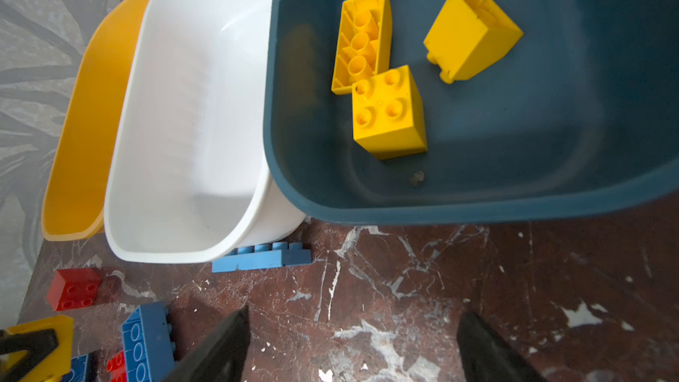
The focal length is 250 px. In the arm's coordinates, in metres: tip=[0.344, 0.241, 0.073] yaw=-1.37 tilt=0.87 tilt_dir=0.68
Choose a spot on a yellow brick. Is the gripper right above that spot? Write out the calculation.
Yellow brick: at (472, 35)
Going straight down, the gripper lands at: (398, 298)
Offset right in the picture ≈ 0.057 m
Offset up in the picture ≈ 0.122 m
Picture right, in the arm's axes = (cos(yaw), sin(yaw)) = (cos(-1.37), sin(-1.37)) = (0.199, -0.980)
Picture up, in the arm's axes = (-sin(yaw), cos(yaw)) = (0.980, 0.199)
Move = offset right × picture right + offset up × picture up = 0.057 × (0.199, -0.980) + 0.122 × (0.980, 0.199) = (0.131, -0.032) m
Goal = tip + move = (0.344, 0.241) + (0.131, -0.032) = (0.475, 0.209) m
Distance to move = √(0.131² + (-0.032)²) = 0.135 m
Lined up (within 0.02 m)? 0.135 ≥ 0.02, so no
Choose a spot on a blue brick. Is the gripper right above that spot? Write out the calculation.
Blue brick: at (148, 348)
Going straight down, the gripper lands at: (398, 298)
Offset right in the picture ≈ -0.210 m
Offset up in the picture ≈ -0.046 m
Picture right, in the arm's axes = (cos(yaw), sin(yaw)) = (cos(-1.37), sin(-1.37)) = (0.199, -0.980)
Picture up, in the arm's axes = (-sin(yaw), cos(yaw)) = (0.980, 0.199)
Move = offset right × picture right + offset up × picture up = -0.210 × (0.199, -0.980) + (-0.046) × (0.980, 0.199) = (-0.087, 0.197) m
Goal = tip + move = (0.344, 0.241) + (-0.087, 0.197) = (0.257, 0.438) m
Distance to move = √((-0.087)² + 0.197²) = 0.215 m
Lined up (within 0.02 m)? 0.215 ≥ 0.02, so no
